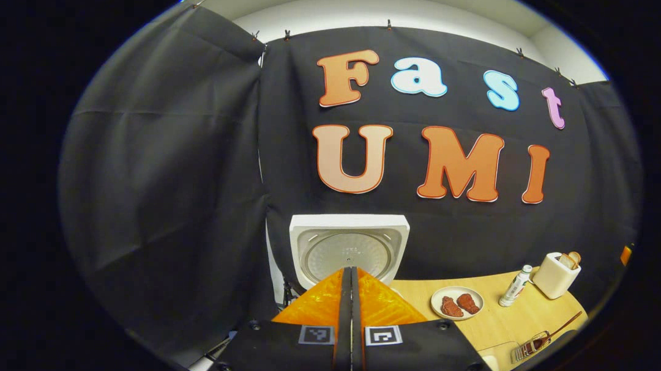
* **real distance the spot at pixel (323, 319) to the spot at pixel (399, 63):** 93.3 centimetres
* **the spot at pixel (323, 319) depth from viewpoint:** 7.5 centimetres
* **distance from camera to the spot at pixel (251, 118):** 85.6 centimetres
